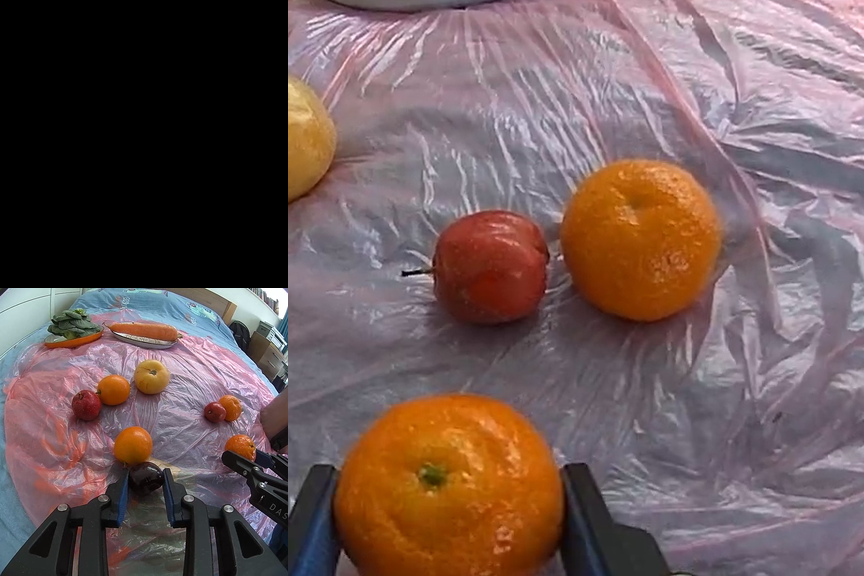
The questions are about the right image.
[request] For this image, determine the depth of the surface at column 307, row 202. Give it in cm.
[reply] 19.1 centimetres
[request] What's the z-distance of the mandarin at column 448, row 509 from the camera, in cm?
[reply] 8.8 centimetres
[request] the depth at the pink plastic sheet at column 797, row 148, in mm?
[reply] 197 millimetres
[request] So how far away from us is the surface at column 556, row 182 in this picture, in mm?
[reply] 190 millimetres
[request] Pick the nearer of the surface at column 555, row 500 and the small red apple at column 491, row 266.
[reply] the surface at column 555, row 500
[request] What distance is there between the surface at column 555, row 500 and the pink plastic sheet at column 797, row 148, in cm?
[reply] 15.5 centimetres
